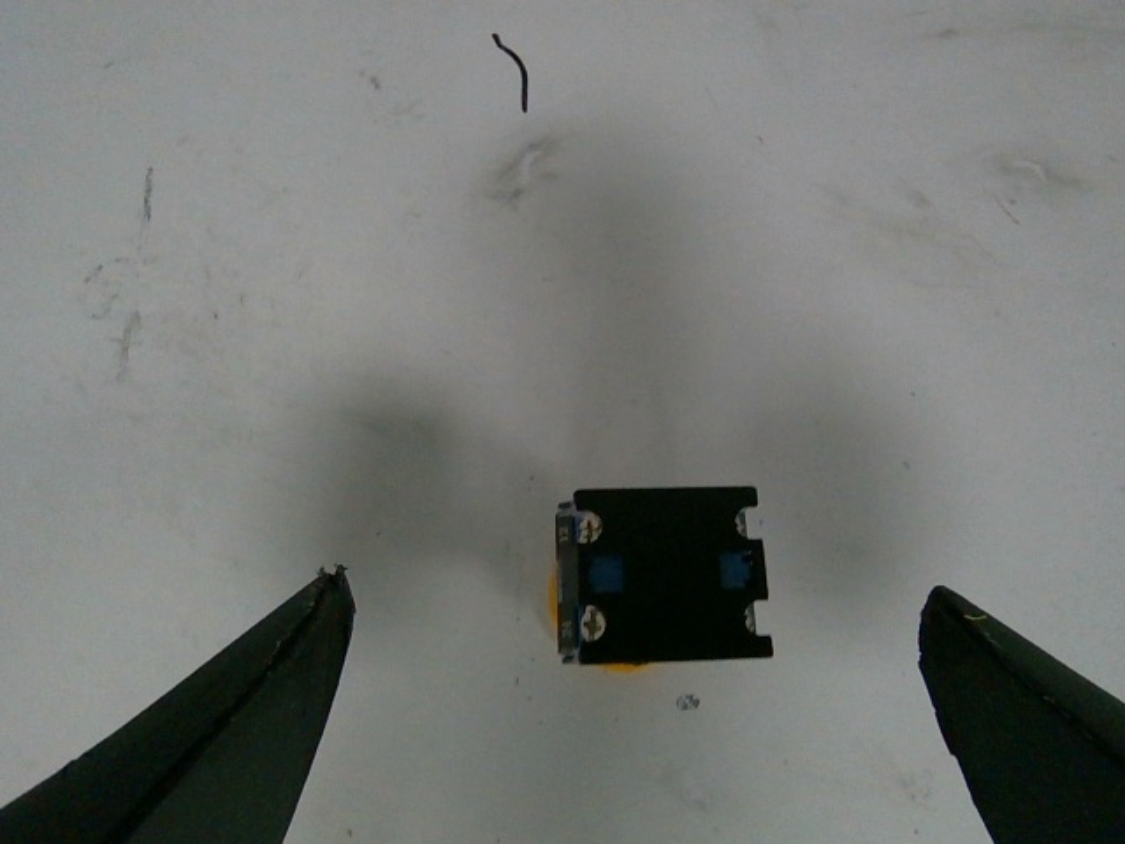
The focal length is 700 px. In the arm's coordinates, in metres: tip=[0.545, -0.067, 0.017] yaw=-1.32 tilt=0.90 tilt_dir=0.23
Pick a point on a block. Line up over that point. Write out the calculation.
Block: pixel (665, 577)
Spot straight below the gripper: (611, 595)
Offset right in the image ≈ 0.009 m
Offset up in the image ≈ 0.003 m
Image right, in the arm's axes = (cos(yaw), sin(yaw)) = (cos(-1.32), sin(-1.32)) = (0.248, -0.969)
Image up, in the arm's axes = (-sin(yaw), cos(yaw)) = (0.969, 0.248)
Move = offset right · image right + offset up · image up = 0.009 · (0.248, -0.969) + 0.003 · (0.969, 0.248) = (0.005, -0.008) m
Target = tip + move = (0.545, -0.067) + (0.005, -0.008) = (0.550, -0.075) m
Length of the move = √(0.005² + (-0.008)²) = 0.009 m
Lined up to begin with (within 0.02 m)? 0.009 < 0.02, so yes
